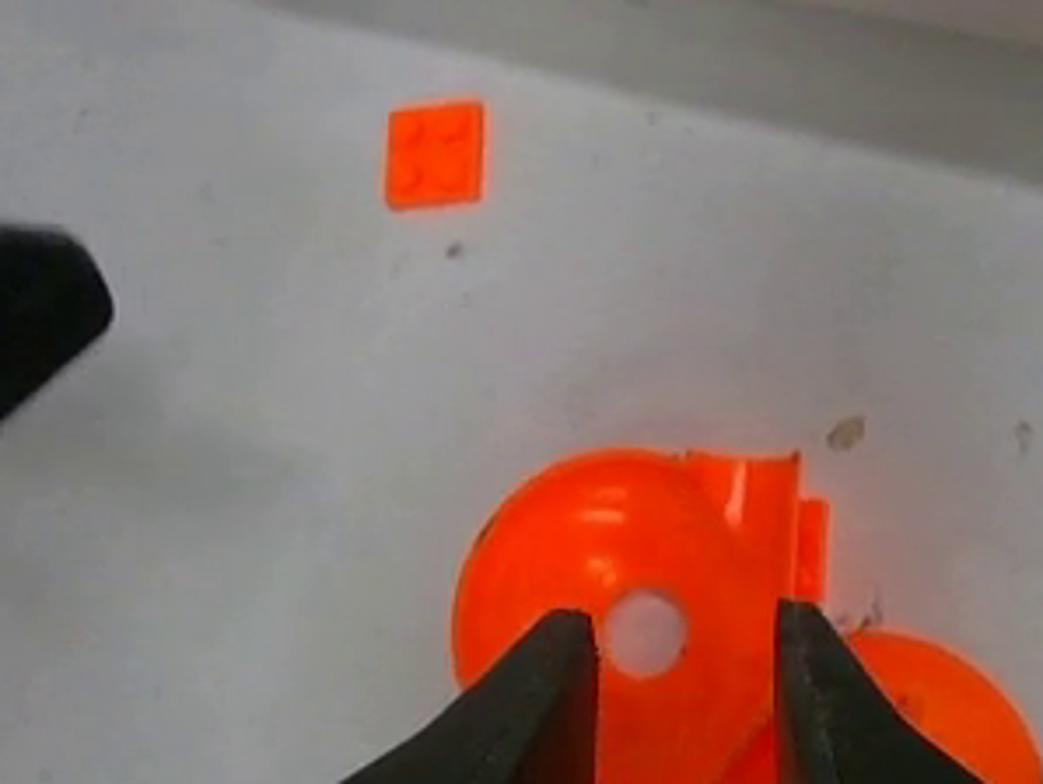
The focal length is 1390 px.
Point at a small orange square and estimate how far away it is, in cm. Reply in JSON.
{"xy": [432, 169], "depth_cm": 22.1}
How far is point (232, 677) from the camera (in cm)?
21.7
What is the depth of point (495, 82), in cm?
22.1
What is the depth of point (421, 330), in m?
0.22
